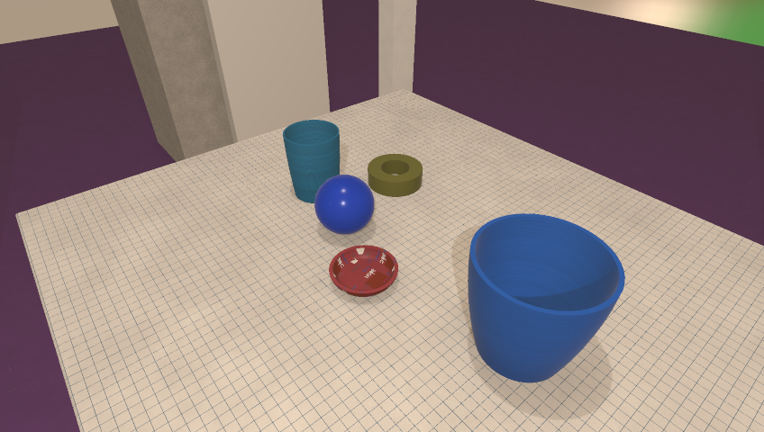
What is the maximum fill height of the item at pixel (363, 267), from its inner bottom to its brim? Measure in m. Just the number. 0.009
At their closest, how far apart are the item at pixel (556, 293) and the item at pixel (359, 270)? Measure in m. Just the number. 0.068
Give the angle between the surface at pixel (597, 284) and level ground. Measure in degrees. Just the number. 84
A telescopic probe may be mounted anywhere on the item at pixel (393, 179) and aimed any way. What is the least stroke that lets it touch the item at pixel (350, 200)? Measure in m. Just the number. 0.040
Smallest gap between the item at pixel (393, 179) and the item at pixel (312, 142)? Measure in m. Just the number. 0.032
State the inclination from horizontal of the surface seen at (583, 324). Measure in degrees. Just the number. 87
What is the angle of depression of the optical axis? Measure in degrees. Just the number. 37
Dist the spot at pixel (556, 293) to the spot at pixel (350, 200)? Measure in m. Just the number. 0.184
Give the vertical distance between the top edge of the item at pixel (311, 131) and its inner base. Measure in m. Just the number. 0.069
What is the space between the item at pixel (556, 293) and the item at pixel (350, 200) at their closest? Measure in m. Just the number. 0.123
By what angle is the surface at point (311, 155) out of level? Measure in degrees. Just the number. 89
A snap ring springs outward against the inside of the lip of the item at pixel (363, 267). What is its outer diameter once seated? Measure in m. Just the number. 0.053
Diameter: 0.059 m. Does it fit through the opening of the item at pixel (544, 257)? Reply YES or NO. YES
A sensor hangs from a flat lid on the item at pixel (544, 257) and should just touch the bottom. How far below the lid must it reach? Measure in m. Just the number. 0.083
